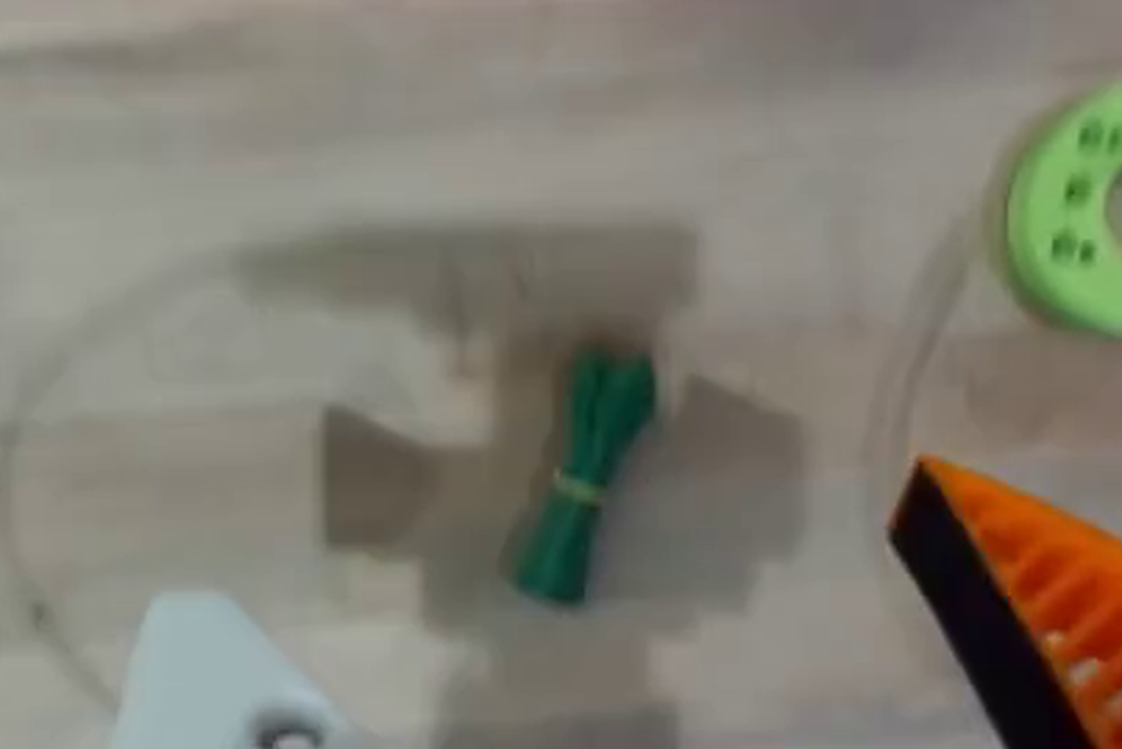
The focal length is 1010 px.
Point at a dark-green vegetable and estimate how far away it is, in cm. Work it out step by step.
Location: (577, 474)
Opposite edges: (552, 603), (624, 346)
Size in the image = sqrt((624 - 552)^2 + (603 - 346)^2) = 267 px
Actual size ≈ 10.8 cm
Distance = focal length * actual size / size in the image = 1010 * 10.8 / 267 = 40.9 cm
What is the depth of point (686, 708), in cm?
41.2
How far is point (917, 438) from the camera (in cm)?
40.8
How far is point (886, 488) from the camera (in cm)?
40.9
